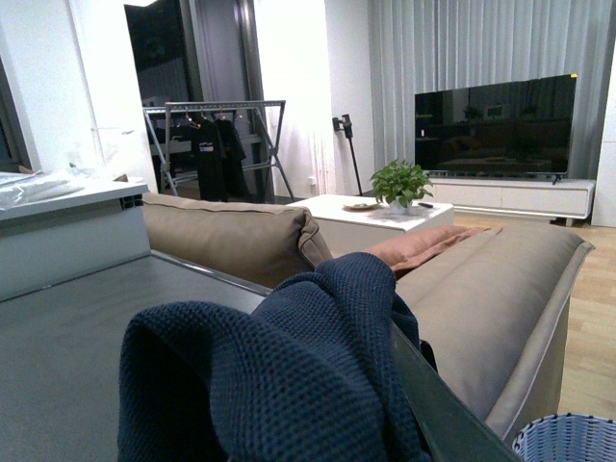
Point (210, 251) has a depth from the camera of 853mm.
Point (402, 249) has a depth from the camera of 1199mm.
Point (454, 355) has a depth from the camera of 552mm.
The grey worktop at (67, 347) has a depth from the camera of 405mm.
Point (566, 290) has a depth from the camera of 897mm.
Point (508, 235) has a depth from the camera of 1050mm.
